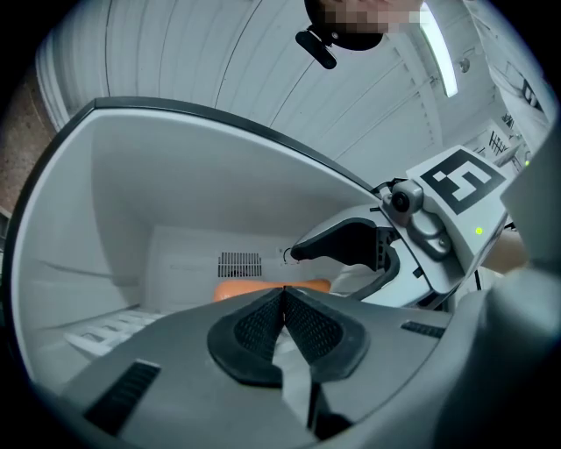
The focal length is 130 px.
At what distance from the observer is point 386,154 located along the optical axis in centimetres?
188.9

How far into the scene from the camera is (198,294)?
184mm

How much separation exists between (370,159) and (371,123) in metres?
0.771

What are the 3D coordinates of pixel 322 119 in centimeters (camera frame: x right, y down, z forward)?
(51.8, -135.8, 142.9)

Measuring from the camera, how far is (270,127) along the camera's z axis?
150.6 cm

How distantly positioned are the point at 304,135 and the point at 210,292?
2.045 metres

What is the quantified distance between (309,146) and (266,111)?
2.657 feet

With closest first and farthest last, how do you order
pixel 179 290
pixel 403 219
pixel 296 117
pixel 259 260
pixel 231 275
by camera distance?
1. pixel 403 219
2. pixel 179 290
3. pixel 231 275
4. pixel 259 260
5. pixel 296 117

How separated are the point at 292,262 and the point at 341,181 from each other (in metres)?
0.214

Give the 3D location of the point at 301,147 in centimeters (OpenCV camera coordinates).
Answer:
(1.9, -7.5, 12.0)

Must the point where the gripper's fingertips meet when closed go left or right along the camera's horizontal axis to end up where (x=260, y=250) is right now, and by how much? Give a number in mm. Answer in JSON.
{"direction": "left", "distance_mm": 53}

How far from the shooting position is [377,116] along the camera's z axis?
4.217 ft

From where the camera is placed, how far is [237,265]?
0.240m

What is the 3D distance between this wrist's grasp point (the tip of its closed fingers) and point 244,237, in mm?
171

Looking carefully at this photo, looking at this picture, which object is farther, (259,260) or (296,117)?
(296,117)

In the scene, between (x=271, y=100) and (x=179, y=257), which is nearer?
(x=179, y=257)

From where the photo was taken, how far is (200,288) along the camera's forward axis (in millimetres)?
189

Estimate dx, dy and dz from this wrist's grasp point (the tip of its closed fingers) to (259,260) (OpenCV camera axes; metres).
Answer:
(-0.054, 0.023, 0.155)

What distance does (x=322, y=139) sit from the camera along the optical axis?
1729 millimetres

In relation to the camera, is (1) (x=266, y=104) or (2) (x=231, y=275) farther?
(1) (x=266, y=104)

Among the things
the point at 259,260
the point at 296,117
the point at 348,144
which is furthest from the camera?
the point at 348,144

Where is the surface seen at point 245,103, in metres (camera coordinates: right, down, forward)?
(-0.416, -1.374, 1.183)

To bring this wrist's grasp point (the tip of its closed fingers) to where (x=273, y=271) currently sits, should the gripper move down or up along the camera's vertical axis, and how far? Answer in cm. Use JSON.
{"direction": "down", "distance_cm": 4.8}

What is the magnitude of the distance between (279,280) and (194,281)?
165 mm

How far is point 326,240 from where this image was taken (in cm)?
13.1

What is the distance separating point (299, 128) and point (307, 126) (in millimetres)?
109

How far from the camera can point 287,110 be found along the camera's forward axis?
1.303 meters
